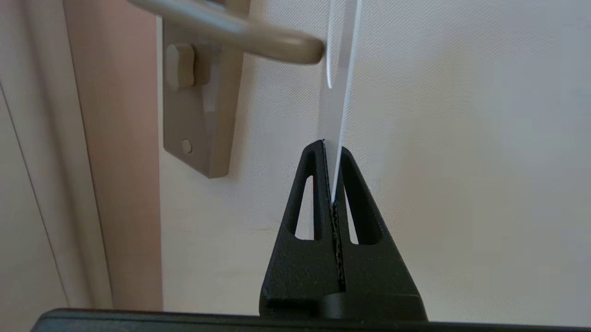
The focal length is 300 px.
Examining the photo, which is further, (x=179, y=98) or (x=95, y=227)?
(x=95, y=227)

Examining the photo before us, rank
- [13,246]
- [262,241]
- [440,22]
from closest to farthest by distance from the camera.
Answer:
[440,22] → [262,241] → [13,246]

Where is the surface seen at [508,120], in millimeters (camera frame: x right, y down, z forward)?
(102, -22, 142)

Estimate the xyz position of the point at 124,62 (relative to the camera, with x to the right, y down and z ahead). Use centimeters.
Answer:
(-23.5, -14.1, 40.1)

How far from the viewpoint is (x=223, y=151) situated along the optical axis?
0.834 feet

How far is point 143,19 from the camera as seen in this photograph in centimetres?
34.0

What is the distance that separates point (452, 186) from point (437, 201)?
0.045 ft

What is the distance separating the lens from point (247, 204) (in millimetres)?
282

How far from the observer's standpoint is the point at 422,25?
5.83 inches

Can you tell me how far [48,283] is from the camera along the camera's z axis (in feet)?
2.084

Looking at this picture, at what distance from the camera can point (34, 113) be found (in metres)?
0.478

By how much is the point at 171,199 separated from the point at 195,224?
0.146ft

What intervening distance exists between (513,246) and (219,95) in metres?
0.209

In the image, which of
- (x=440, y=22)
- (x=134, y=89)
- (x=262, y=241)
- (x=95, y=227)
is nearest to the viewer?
(x=440, y=22)

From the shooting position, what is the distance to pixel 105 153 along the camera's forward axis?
1.817 feet

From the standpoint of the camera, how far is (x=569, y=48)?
12.1 centimetres

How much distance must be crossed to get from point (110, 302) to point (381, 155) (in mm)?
987

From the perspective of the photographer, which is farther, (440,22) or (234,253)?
(234,253)

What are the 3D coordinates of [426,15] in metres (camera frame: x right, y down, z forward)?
(0.064, -0.074, 0.145)

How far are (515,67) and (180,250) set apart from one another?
1.366ft

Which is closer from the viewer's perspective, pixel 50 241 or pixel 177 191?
pixel 177 191

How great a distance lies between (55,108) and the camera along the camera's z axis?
0.504 m

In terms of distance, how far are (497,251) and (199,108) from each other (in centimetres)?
22.3
